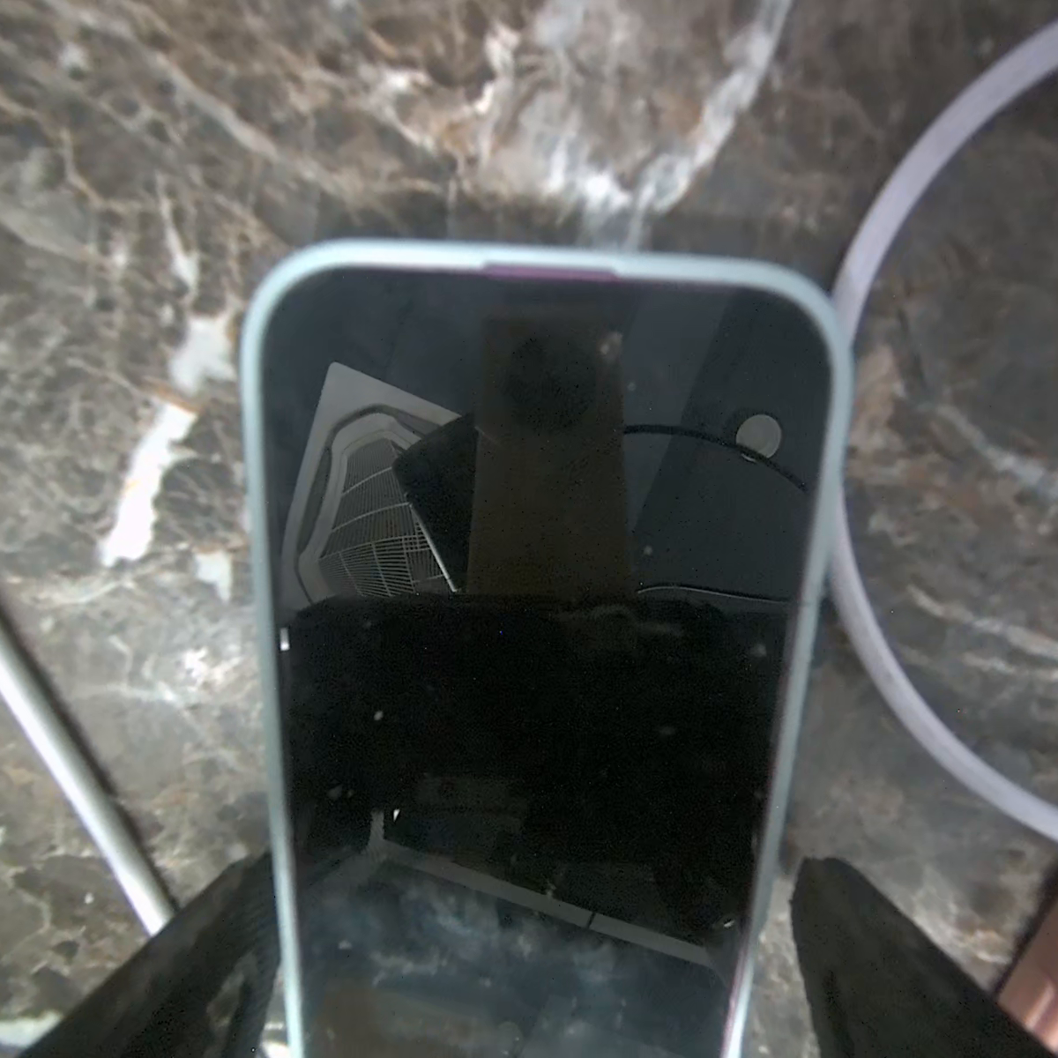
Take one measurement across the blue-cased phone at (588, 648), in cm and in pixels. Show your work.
Real size ≈ 7.5 cm
Opposite edges: (260, 648), (810, 649)
Size in the image = √((810 - 260)² + (649 - 648)²) = 550 px
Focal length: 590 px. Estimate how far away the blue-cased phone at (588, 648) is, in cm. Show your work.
Depth = focal length × real size / size in the image = 590 × 7.5 / 550 = 8.0 cm
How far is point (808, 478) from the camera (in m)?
0.08
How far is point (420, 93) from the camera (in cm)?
7.4
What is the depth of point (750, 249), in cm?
7.7
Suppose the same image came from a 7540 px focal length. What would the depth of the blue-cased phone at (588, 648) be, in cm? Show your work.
Depth = focal length × real size / size in the image = 7540 × 7.5 / 550 = 102.8 cm
